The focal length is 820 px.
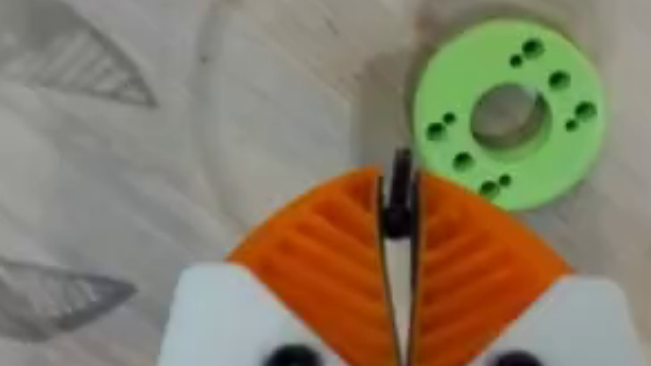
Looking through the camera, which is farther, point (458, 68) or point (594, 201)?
point (594, 201)

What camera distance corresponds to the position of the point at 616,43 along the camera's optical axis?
0.373 meters

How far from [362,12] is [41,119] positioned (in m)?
0.165

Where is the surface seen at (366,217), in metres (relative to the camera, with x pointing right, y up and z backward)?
(0.009, -0.007, -0.176)

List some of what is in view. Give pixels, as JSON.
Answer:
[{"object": "green ring", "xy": [507, 112]}]

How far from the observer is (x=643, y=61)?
37.5 centimetres

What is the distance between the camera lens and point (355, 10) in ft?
1.236

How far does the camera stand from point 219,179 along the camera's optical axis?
0.410 meters

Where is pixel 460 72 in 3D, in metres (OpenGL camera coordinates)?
(0.061, 0.050, -0.362)

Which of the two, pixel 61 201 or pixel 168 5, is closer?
pixel 168 5

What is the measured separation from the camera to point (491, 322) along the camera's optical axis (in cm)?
15.6

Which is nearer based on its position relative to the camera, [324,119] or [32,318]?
[324,119]

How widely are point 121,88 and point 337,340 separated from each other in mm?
275

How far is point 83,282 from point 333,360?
0.320 m

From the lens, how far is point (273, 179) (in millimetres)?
408

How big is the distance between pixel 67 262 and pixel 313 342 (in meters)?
0.315

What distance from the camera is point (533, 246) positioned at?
0.554 feet

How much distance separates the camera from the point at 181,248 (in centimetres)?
42.4
